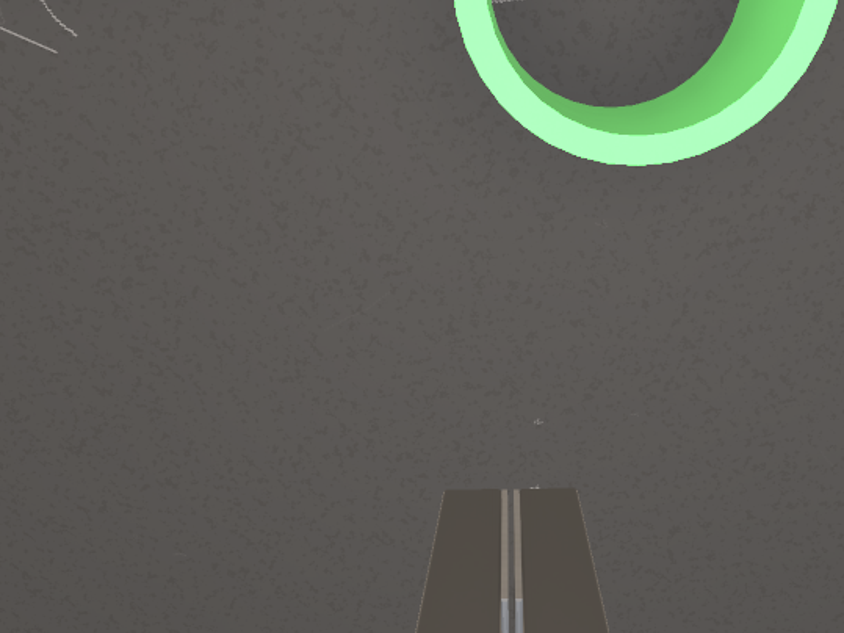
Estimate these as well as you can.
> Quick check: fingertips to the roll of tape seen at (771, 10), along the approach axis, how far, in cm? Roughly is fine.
10 centimetres
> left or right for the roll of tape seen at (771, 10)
right
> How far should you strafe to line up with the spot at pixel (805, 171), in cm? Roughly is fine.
right 10 centimetres
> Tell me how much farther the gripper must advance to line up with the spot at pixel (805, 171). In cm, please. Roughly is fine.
13 centimetres
